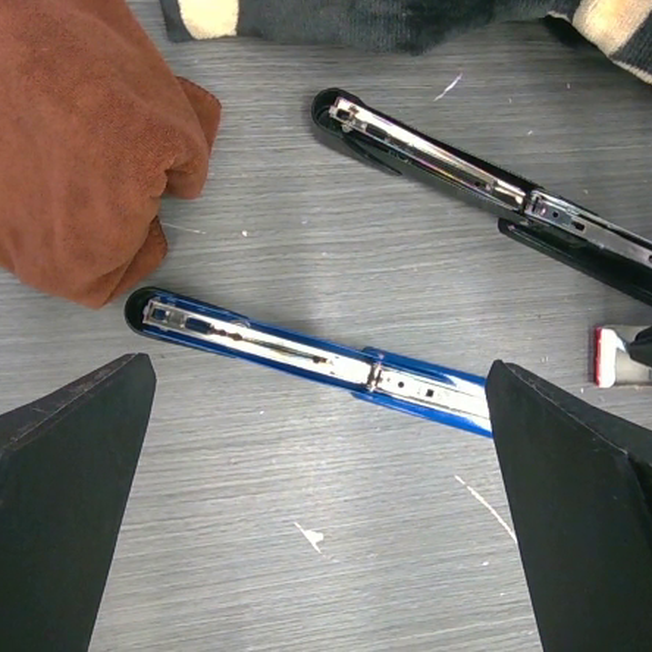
Prompt: how far in front of the tool tip is the brown terry cloth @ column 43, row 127, along the approach
Reply in plain English.
Response: 0.141 m more.

Prompt: The gripper must shift which way to line up with the brown terry cloth, left or right? Reply in plain English.
Response: It's left for the brown terry cloth.

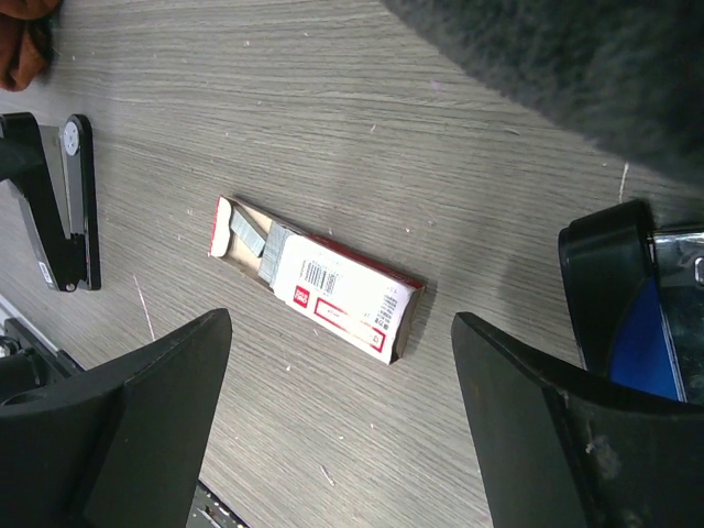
Prompt: how far in front of the tool tip is the rust-brown cloth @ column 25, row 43, along the approach
Reply in plain English.
Response: 0.309 m more.

Prompt: The gripper must shift which way to line up with the rust-brown cloth, left or right? Reply in plain English.
Response: It's left for the rust-brown cloth.

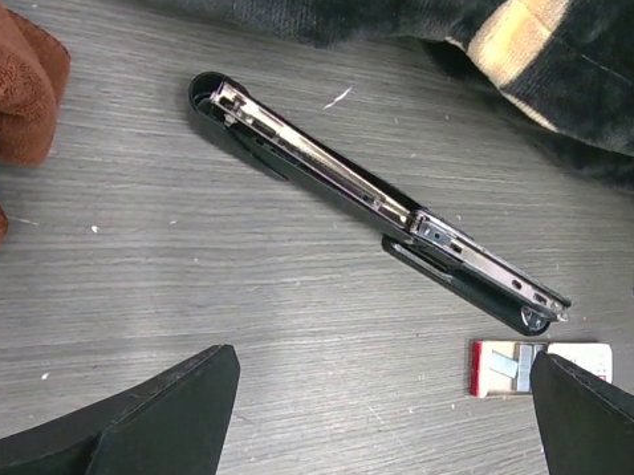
Prompt: how far in front of the tool tip is the orange-brown cloth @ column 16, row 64, along the approach
Reply in plain English.
Response: 0.083 m more.

Prompt: The gripper must shift which way to line up with the orange-brown cloth, left or right? Reply in plain English.
Response: It's left for the orange-brown cloth.

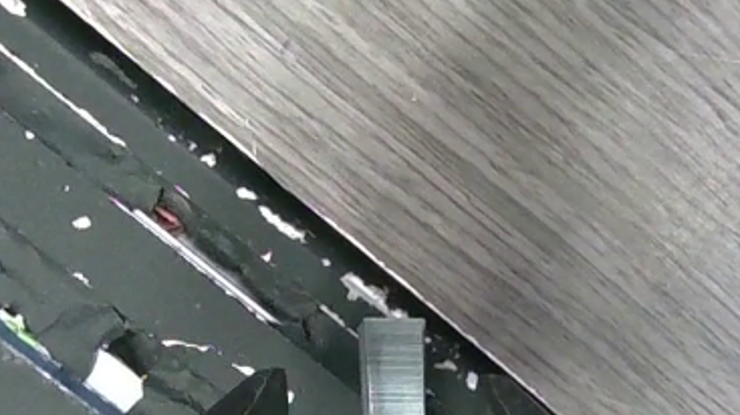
Prompt: how far in front of the tool tip is the thin grey staple strip, along the approach
Reply in plain English.
Response: 0.012 m more.

